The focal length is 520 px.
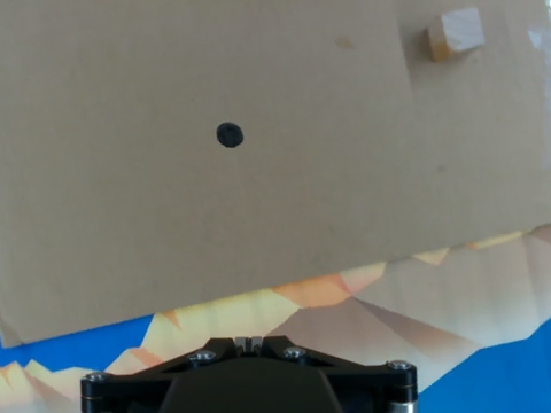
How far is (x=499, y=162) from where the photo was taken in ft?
1.474

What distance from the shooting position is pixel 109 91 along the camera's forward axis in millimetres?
434

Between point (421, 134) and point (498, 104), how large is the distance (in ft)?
0.227

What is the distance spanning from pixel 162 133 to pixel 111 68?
6.9 cm

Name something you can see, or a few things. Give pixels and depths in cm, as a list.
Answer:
- small block (455, 32): 41.5 cm

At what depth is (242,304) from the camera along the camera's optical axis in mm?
440

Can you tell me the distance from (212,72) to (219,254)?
0.154 meters

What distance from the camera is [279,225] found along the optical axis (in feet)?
1.444

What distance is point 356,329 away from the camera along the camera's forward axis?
17.53 inches

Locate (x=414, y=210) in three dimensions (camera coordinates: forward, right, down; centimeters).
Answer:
(44.6, 11.8, 0.3)

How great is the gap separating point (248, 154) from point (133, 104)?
0.346 feet

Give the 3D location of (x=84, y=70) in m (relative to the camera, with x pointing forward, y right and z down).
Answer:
(0.432, -0.161, -0.114)

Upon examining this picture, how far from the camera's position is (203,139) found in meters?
0.437

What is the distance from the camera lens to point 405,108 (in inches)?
17.54

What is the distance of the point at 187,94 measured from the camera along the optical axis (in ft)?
1.434
